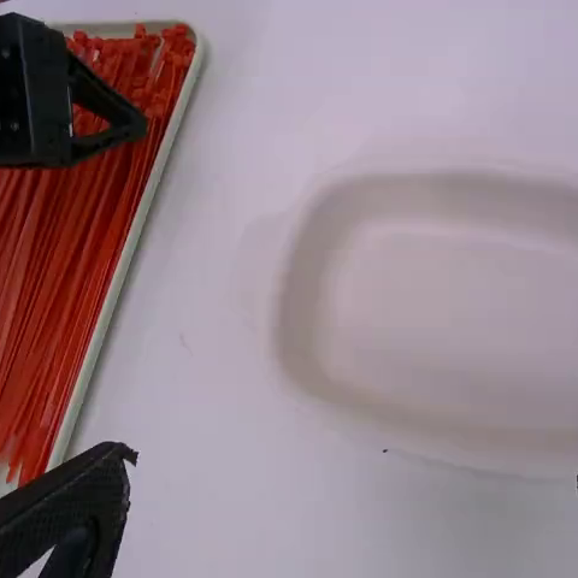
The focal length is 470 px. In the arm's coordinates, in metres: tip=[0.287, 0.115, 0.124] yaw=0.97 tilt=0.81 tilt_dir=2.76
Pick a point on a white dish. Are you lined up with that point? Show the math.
White dish: pixel (479, 318)
Going straight down, the gripper lands at: (421, 461)
Gap right in the image ≈ 0.032 m
Gap up in the image ≈ 0.073 m
Image right, in the arm's axes = (cos(yaw), sin(yaw)) = (cos(0.97), sin(0.97)) = (0.565, 0.825)
Image up, in the arm's axes = (-sin(yaw), cos(yaw)) = (-0.825, 0.565)
Move = gap right × image right + gap up × image up = 0.032 × (0.565, 0.825) + 0.073 × (-0.825, 0.565) = (-0.042, 0.068) m
New position = tip + move = (0.287, 0.115) + (-0.042, 0.068) = (0.245, 0.183) m
Length of the move = √((-0.042)² + 0.068²) = 0.080 m
Lined up (within 0.02 m)? 0.080 ≥ 0.02, so no
